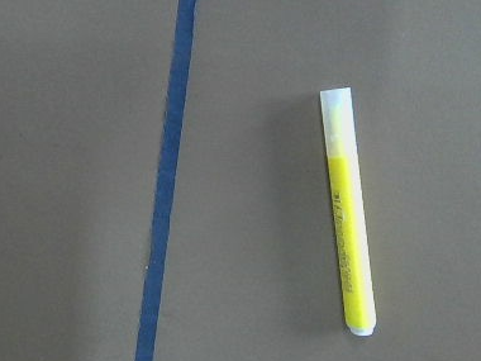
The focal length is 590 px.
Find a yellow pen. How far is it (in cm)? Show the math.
Position in the image: (338, 108)
Opposite edges: (334, 89), (362, 334)
Span in the image = sqrt((362 - 334)^2 + (334 - 89)^2) = 247 px
Actual span: about 13.4 cm
Depth = focal length * actual span / span in the image = 590 * 13.4 / 247 = 32.0 cm
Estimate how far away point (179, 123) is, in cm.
31.8
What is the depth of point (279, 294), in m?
0.324
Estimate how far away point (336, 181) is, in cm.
31.1
